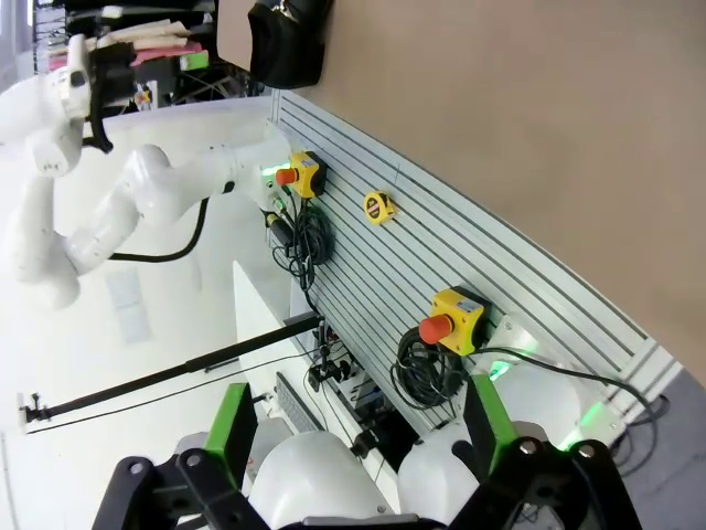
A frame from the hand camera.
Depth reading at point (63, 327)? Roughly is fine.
The depth is 179 cm.
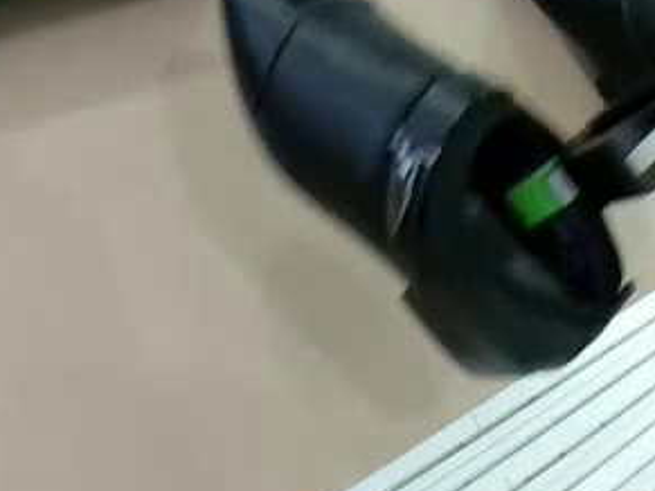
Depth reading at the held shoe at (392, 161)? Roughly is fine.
The depth is 37 cm.
